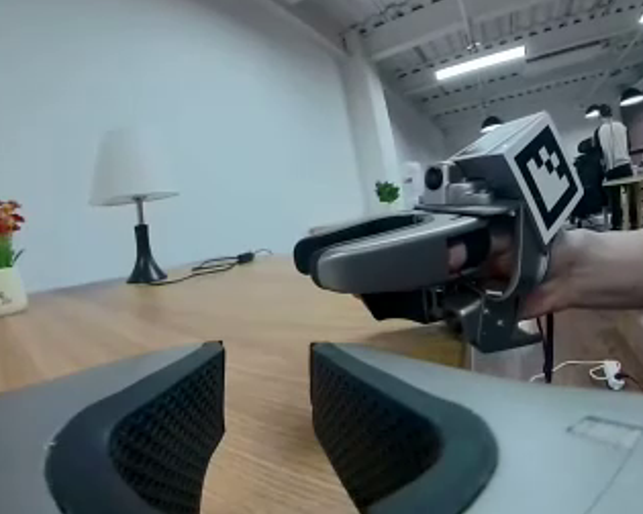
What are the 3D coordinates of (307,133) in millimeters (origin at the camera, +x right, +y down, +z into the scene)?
(-90, -963, 2292)

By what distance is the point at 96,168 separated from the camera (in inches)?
22.13

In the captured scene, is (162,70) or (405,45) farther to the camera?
(405,45)

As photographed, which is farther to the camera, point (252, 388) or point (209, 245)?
point (209, 245)

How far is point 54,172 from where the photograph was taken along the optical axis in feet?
2.78

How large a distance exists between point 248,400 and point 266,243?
1.73 metres

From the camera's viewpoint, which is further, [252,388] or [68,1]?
[68,1]

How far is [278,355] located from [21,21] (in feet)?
4.90

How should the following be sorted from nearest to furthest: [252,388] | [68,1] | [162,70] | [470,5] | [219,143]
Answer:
1. [252,388]
2. [68,1]
3. [162,70]
4. [219,143]
5. [470,5]

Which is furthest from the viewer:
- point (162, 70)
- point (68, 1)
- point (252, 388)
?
point (162, 70)

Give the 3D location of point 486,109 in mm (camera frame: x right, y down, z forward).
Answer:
(2826, -2265, 4555)

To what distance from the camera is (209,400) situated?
103 millimetres

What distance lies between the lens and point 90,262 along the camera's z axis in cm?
101.2

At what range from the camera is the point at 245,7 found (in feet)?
5.48

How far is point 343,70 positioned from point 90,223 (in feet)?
9.81

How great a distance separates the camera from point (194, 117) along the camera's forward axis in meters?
1.39

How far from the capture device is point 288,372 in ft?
0.78

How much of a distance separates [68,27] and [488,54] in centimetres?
501.5

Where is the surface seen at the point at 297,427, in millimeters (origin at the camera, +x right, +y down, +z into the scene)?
(-11, 95, 169)

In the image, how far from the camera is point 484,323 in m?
0.21

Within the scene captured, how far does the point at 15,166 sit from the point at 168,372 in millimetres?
1244

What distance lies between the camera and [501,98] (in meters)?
4.49

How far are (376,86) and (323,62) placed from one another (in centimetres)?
74.9
